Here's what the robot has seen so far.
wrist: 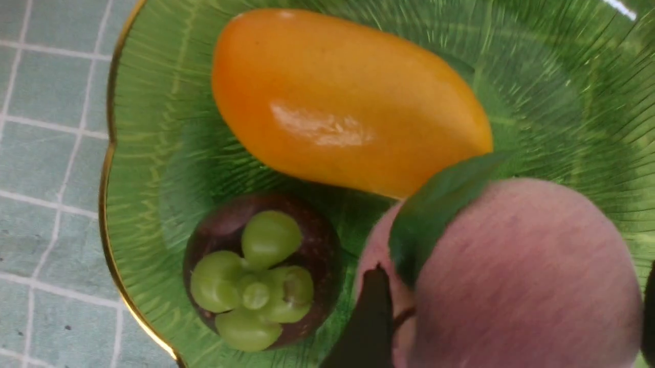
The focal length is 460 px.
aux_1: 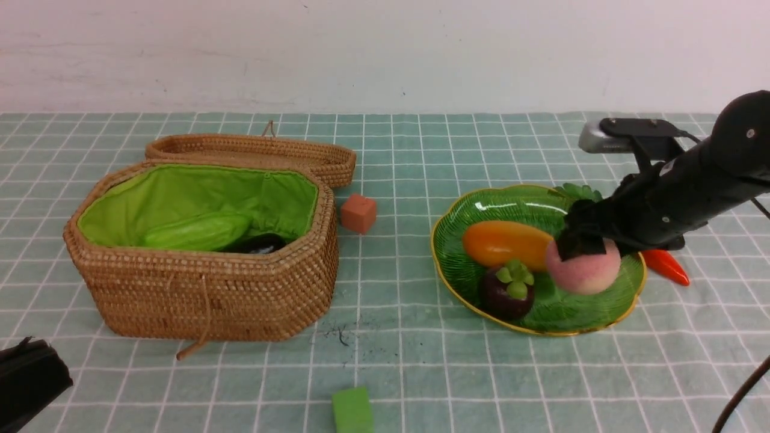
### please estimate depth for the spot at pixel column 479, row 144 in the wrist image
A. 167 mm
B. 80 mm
A

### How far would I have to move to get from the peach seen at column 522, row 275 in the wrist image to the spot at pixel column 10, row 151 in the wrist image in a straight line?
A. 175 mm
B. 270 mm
B

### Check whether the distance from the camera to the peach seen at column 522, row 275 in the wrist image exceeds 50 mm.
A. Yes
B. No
A

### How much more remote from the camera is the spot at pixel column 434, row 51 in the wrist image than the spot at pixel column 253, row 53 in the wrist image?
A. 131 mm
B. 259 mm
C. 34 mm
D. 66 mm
D

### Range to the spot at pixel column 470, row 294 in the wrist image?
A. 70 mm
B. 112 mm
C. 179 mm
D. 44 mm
B

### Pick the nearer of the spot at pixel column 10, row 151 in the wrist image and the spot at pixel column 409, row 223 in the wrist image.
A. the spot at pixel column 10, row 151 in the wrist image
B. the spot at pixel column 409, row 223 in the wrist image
B

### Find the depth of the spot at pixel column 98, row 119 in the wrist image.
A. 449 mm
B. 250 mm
B

